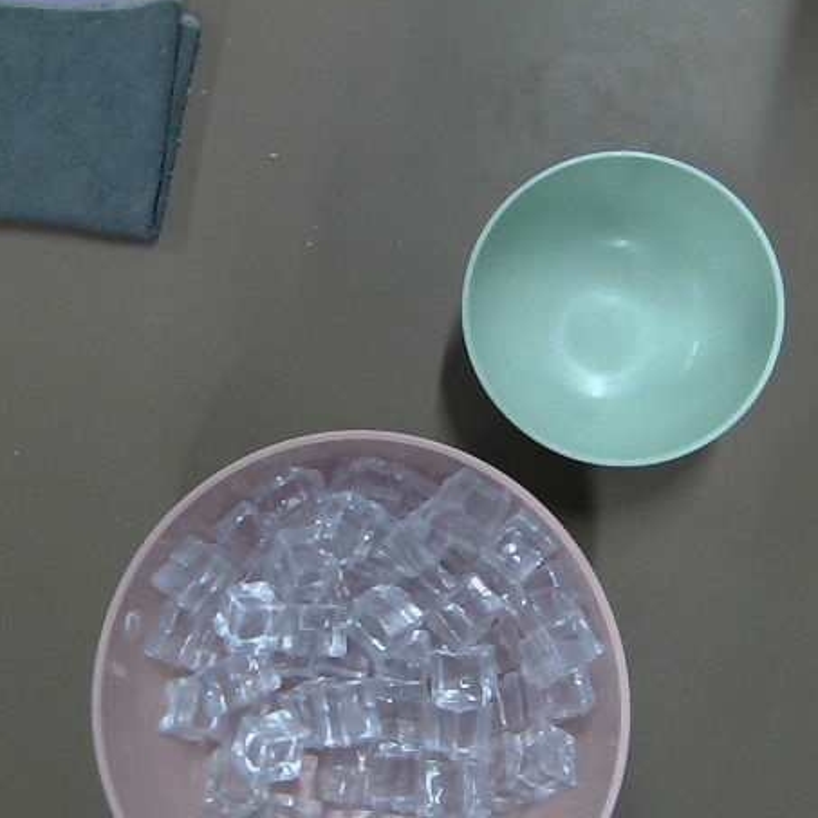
Question: will need to grip the ice at (461, 678), how wide is it
No need to be exact.
Answer: Probably around 0.03 m.

Question: What's the range from the camera to the ice at (461, 678)? No need to be exact.
Answer: Approximately 0.35 m.

